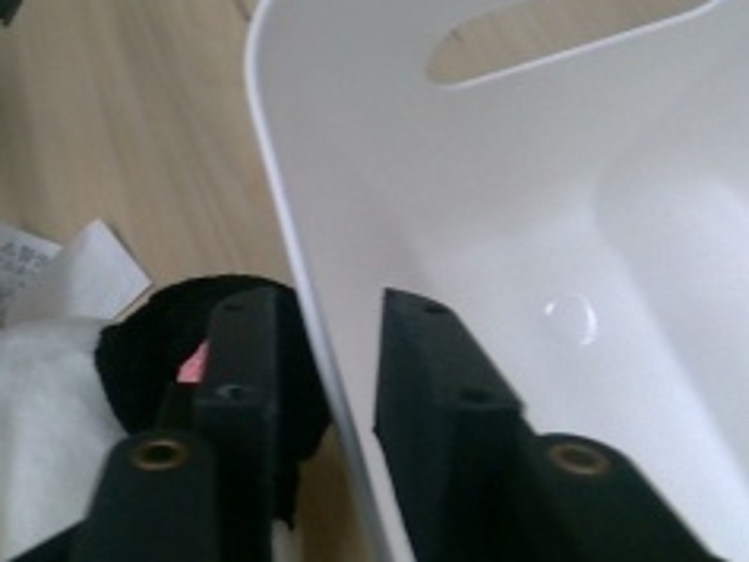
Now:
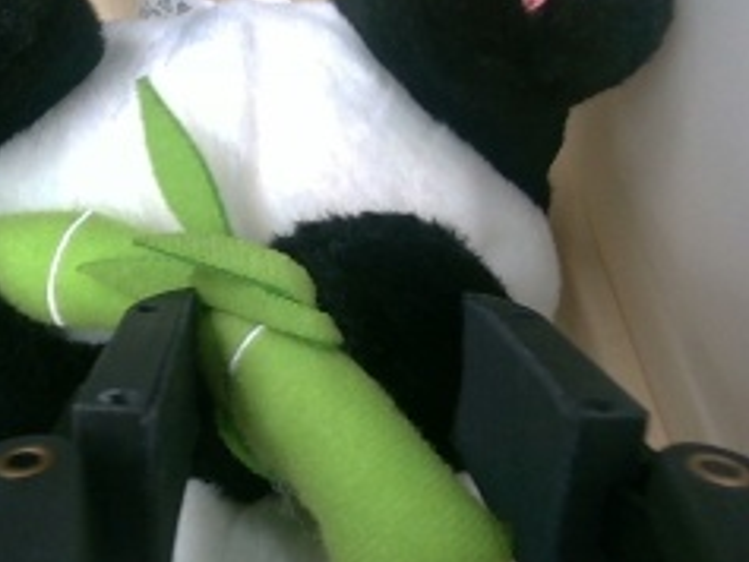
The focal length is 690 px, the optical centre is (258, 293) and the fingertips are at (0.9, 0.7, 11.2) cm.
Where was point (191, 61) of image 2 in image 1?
out of view
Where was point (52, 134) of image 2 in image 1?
out of view
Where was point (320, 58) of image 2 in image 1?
[63, 438]
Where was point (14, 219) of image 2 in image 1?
out of view
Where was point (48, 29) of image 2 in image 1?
out of view
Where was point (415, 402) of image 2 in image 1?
out of view
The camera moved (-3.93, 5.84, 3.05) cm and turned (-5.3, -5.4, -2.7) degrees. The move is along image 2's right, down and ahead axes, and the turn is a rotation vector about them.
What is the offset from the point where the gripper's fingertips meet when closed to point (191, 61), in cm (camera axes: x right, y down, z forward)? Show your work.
Match in image 1: out of view, so can't triangulate
Depth by eye ≈ 12.5 cm
Right of the camera = (x - centre x) * depth / focal length = (191 - 258) * 12.5 / 690 = -1.2 cm
Down from the camera = (y - centre y) * depth / focal length = (61 - 293) * 12.5 / 690 = -4.2 cm
Offset = (right, down, depth) - fingertips = (-1.2, -4.2, 12.5) - (0.9, 0.7, 11.2) = (-2.1, -4.9, 1.3) cm
Between the fingers? no
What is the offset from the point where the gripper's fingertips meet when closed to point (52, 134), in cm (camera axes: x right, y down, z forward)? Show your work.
Match in image 1: out of view, so can't triangulate
Depth by eye ≈ 12.4 cm
Right of the camera = (x - centre x) * depth / focal length = (52 - 258) * 12.4 / 690 = -3.7 cm
Down from the camera = (y - centre y) * depth / focal length = (134 - 293) * 12.4 / 690 = -2.9 cm
Offset = (right, down, depth) - fingertips = (-3.7, -2.9, 12.4) - (0.9, 0.7, 11.2) = (-4.6, -3.6, 1.2) cm
Between the fingers? no
